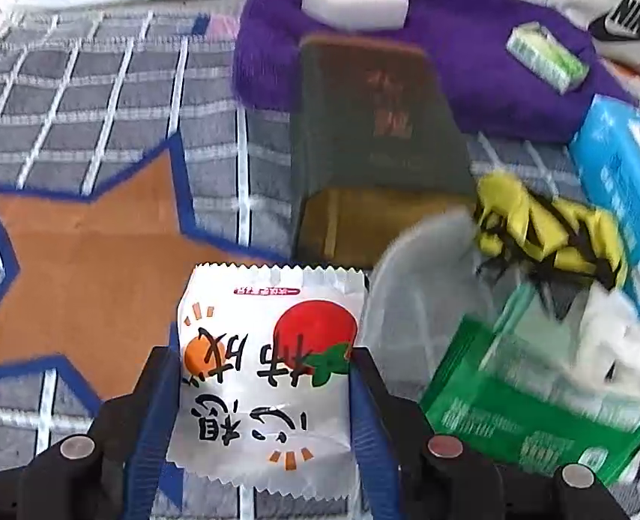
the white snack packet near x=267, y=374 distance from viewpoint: 12 centimeters
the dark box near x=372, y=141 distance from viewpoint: 19 centimeters
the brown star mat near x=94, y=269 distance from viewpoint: 20 centimeters
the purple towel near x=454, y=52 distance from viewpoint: 36 centimeters
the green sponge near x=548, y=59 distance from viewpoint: 36 centimeters
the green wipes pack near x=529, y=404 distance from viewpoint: 17 centimeters
